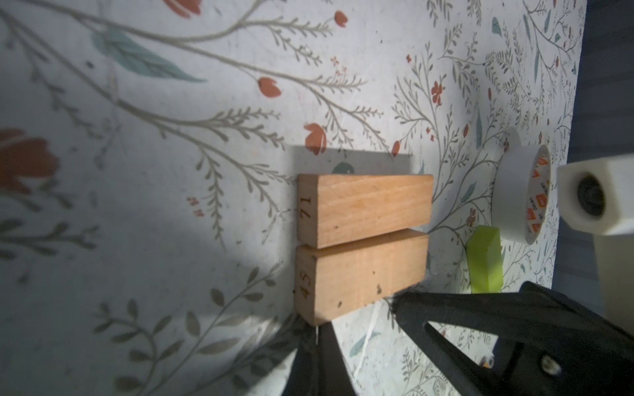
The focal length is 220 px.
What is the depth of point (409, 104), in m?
0.123
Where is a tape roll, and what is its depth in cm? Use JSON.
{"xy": [522, 176], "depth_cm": 19.5}
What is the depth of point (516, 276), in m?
0.291
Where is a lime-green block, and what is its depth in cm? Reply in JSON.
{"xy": [483, 245], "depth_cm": 18.0}
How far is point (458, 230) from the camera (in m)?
0.176
